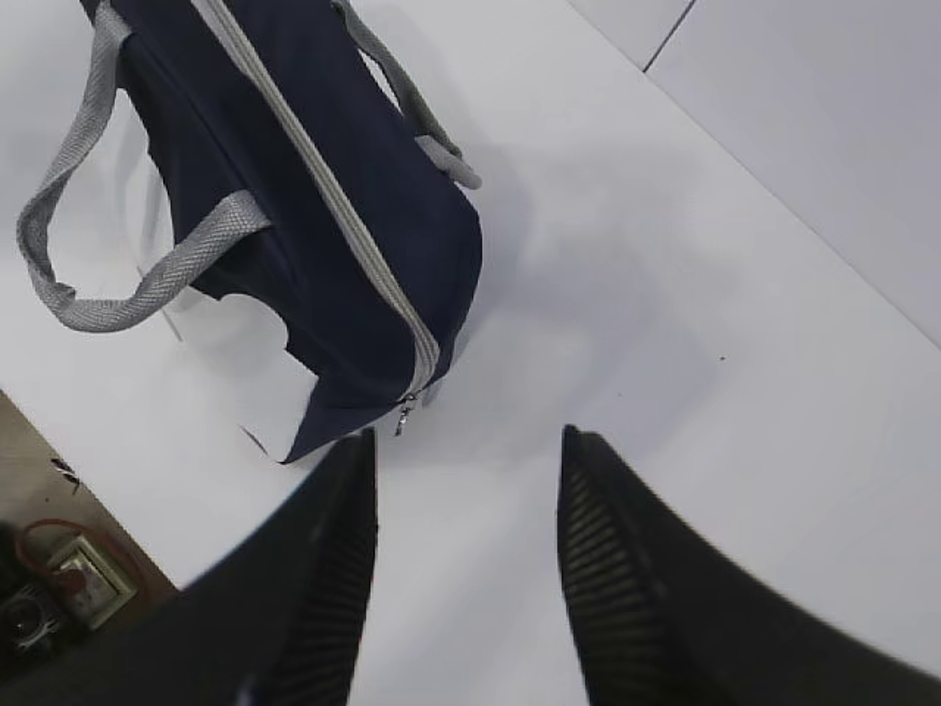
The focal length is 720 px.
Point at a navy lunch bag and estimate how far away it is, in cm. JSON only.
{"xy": [316, 206], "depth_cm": 33.4}
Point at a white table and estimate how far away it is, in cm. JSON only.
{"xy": [691, 294], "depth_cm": 61.7}
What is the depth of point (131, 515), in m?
0.44
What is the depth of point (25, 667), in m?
1.13
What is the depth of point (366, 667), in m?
0.44
